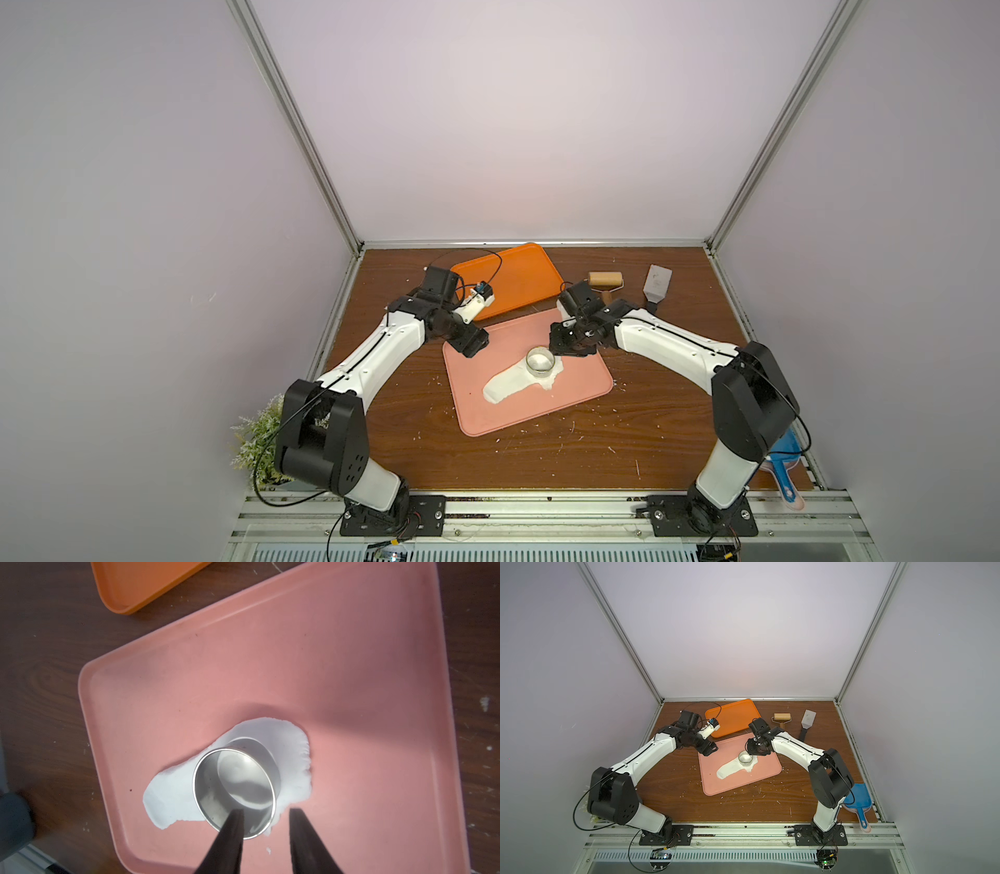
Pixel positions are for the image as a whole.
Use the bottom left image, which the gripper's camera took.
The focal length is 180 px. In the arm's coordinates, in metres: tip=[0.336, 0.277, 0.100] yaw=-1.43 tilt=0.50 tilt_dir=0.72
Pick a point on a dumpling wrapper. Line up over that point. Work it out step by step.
Dumpling wrapper: at (292, 757)
Going straight down, the gripper lands at: (278, 770)
Gap right in the image ≈ 0.014 m
Gap up in the image ≈ 0.013 m
Image right, in the arm's axes = (cos(yaw), sin(yaw)) = (cos(-1.43), sin(-1.43)) = (0.140, -0.990)
Image up, in the arm's axes = (-sin(yaw), cos(yaw)) = (0.990, 0.140)
Move = gap right × image right + gap up × image up = 0.014 × (0.140, -0.990) + 0.013 × (0.990, 0.140) = (0.015, -0.012) m
Goal = tip + move = (0.336, 0.277) + (0.015, -0.012) = (0.351, 0.265) m
Distance to move = √(0.015² + (-0.012)²) = 0.019 m
Lined up already (within 0.02 m)? 0.019 < 0.02, so yes
